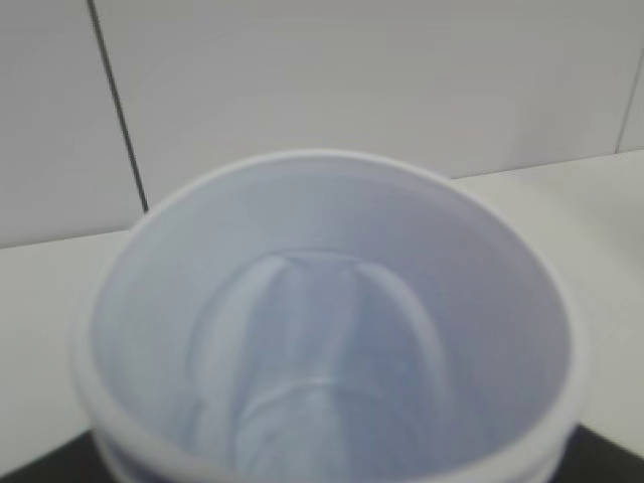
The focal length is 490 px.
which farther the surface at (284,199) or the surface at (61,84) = The surface at (61,84)
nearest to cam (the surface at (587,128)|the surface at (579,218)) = The surface at (579,218)
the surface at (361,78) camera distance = 34.6 cm
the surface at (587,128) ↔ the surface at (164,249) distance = 41.9 cm
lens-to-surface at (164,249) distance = 9.7 cm
